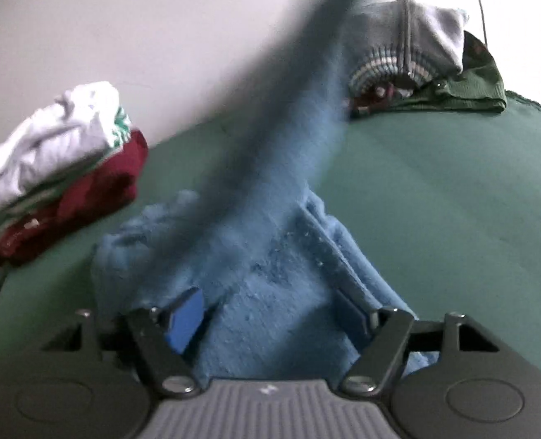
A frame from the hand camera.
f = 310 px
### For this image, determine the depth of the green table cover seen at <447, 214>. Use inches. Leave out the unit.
7.6

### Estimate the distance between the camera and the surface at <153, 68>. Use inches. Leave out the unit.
16.4

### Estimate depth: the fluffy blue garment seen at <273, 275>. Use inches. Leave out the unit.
6.6

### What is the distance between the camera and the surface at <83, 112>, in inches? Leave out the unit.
11.8

